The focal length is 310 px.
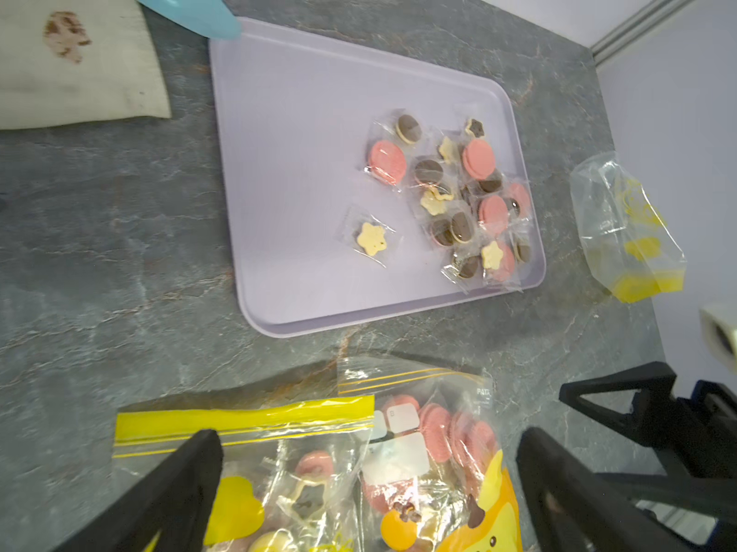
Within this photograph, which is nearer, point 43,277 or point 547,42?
point 43,277

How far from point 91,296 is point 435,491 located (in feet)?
0.95

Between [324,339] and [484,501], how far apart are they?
0.612 ft

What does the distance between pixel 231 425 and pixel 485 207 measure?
32.4 centimetres

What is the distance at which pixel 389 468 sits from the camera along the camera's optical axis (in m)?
0.25

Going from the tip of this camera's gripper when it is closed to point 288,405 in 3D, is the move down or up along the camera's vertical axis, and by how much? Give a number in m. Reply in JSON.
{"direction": "down", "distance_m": 0.041}

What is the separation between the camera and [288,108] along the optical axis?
0.29 meters

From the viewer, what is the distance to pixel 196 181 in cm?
24.6

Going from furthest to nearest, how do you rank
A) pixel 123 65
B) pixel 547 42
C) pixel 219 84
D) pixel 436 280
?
pixel 547 42 > pixel 436 280 > pixel 219 84 > pixel 123 65

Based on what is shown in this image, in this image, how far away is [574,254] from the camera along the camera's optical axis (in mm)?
476

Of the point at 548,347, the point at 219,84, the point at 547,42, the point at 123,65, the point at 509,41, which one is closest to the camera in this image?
the point at 123,65

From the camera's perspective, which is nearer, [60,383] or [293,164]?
[60,383]

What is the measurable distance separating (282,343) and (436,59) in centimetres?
38.4

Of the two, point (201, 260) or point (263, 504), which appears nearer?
point (263, 504)

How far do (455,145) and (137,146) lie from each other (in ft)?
1.08

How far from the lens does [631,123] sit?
0.61 m

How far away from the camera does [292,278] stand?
0.27 meters

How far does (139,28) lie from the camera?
0.24m

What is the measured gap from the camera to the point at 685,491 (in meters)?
0.15

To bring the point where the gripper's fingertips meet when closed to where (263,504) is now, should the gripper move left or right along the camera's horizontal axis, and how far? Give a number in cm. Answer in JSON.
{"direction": "left", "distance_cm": 6.8}

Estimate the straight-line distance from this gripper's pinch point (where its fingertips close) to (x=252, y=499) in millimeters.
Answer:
155

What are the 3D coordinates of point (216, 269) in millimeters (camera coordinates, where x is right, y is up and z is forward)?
(-120, 5, 243)

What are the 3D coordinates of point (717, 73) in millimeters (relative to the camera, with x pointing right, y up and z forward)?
(571, 312, 515)

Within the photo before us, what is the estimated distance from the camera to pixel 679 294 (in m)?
0.56

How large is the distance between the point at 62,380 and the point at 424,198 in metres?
0.33

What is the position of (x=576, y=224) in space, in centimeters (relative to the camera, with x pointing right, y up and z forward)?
(32.4, 7.6, 49.2)

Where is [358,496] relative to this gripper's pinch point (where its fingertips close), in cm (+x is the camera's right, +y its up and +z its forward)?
(-0.7, -11.1, 14.7)
